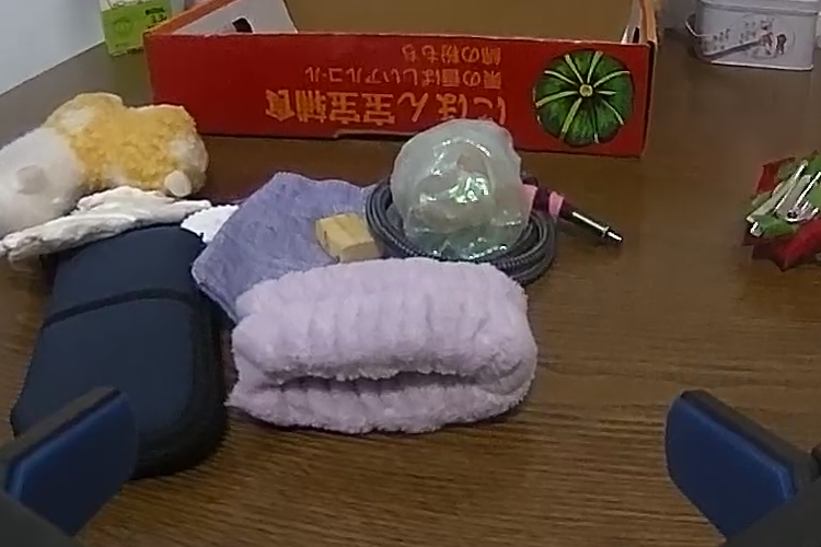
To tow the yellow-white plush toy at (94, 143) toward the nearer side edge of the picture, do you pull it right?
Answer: no
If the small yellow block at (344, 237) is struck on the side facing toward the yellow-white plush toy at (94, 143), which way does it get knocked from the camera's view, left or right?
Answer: right
